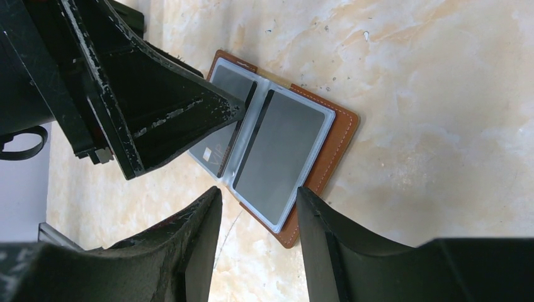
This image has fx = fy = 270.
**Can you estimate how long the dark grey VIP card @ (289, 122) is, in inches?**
3.3 in or so.

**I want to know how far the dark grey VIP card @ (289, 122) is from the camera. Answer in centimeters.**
Roughly 18.8 cm.

